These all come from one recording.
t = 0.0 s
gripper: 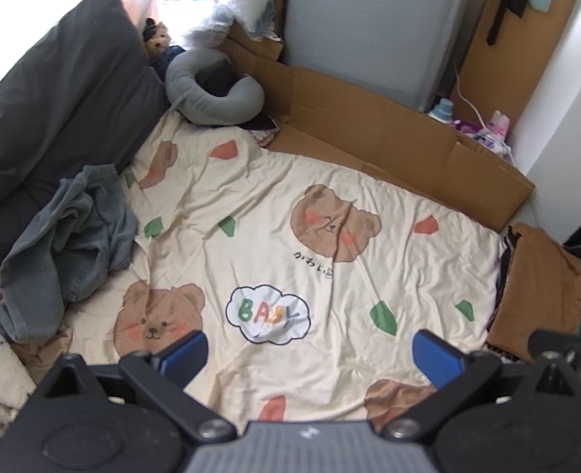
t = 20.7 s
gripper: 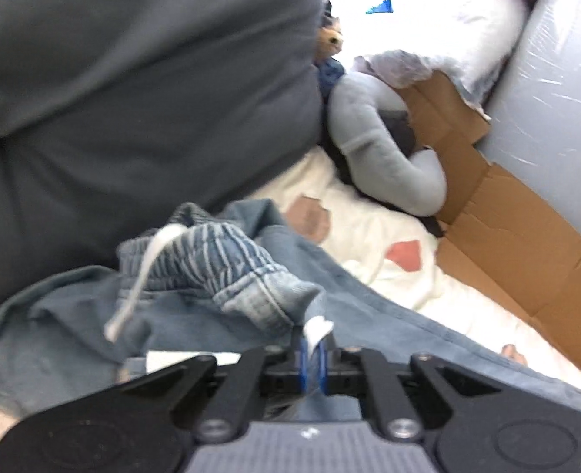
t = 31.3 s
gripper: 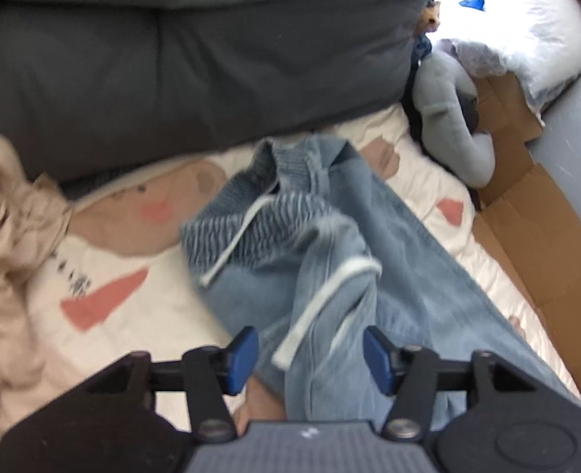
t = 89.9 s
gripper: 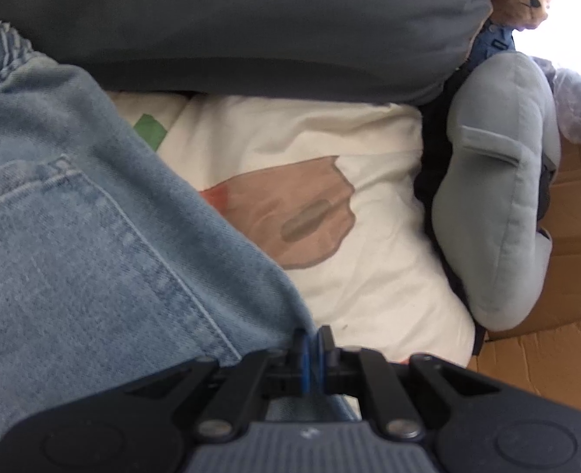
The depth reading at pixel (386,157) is 9.0 inches.
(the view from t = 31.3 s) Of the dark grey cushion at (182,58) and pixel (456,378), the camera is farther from the dark grey cushion at (182,58).
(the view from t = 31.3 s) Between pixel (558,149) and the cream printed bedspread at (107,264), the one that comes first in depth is the cream printed bedspread at (107,264).
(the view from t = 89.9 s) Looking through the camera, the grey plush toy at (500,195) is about 7.3 inches away.
